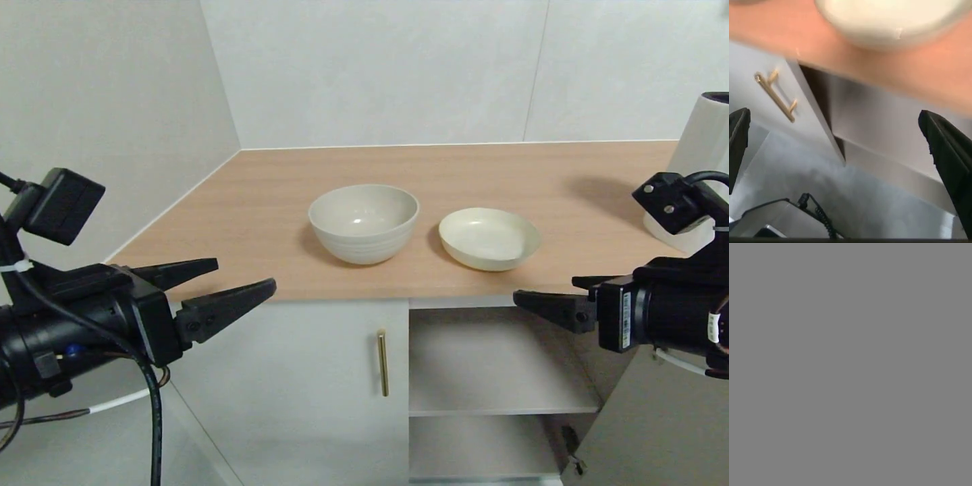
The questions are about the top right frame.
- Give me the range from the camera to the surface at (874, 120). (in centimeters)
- 57.2 cm
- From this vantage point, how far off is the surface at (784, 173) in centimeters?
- 94.7 cm
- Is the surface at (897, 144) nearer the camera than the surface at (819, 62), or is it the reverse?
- The surface at (819, 62)
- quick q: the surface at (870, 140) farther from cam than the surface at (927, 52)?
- Yes
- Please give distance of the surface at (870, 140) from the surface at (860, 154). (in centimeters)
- 26.5 cm
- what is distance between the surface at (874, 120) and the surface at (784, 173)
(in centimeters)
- 56.2 cm
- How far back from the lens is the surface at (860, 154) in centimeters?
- 80.9 cm
